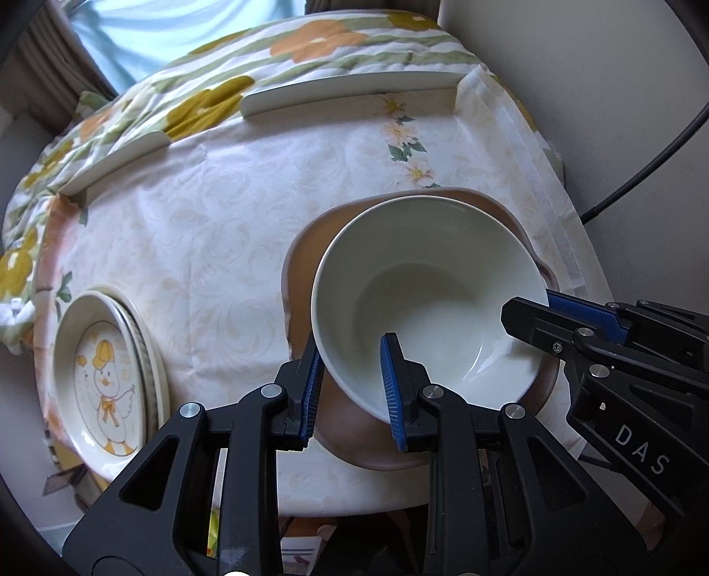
Find a pale flowered cloth. Give the pixel, then the depth in cm.
=> <212, 231>, 22.1 cm
What's the distance to the brown dish at <306, 252> from the camera position? Answer in a sentence.
=> The brown dish at <306, 252> lies at roughly 14.1 cm from the camera.
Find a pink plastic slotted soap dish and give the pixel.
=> I'd need a view that shows the pink plastic slotted soap dish, and this one doesn't.
Can the camera see the white bowl right now?
=> yep
